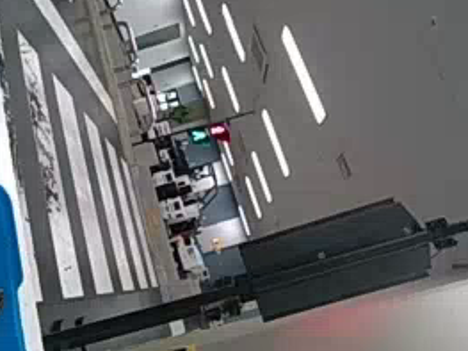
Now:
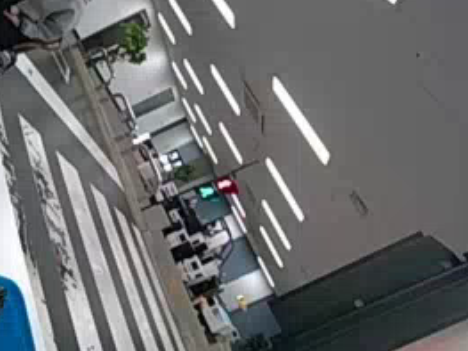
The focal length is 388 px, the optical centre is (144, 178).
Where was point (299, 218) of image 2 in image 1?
[285, 173]
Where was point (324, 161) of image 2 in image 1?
[319, 120]
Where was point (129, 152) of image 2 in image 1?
[126, 85]
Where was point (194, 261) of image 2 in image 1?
[177, 201]
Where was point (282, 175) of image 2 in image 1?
[275, 129]
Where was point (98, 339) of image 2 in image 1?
[76, 261]
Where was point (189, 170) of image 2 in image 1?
[185, 111]
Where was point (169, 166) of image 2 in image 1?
[166, 105]
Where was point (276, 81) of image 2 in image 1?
[287, 31]
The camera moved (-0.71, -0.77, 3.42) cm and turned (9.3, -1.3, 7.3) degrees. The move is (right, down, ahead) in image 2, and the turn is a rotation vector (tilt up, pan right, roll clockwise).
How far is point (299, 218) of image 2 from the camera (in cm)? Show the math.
Match in image 1: (285, 173)
Lens distortion: small
With the camera's turn undone = (285, 173) rotated by (-9.3, 1.3, -7.3) degrees = (298, 218)
Shift in x = 298 − 299 = -1 px, too small to triangulate
Depth ≈ 664.7 cm
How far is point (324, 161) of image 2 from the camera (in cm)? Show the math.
Match in image 1: (319, 120)
Lens distortion: small
With the camera's turn undone = (319, 120) rotated by (-9.3, 1.3, -7.3) degrees = (322, 161)
Shift in x = 322 − 324 = -2 px, too small to triangulate
Depth ≈ 454.8 cm
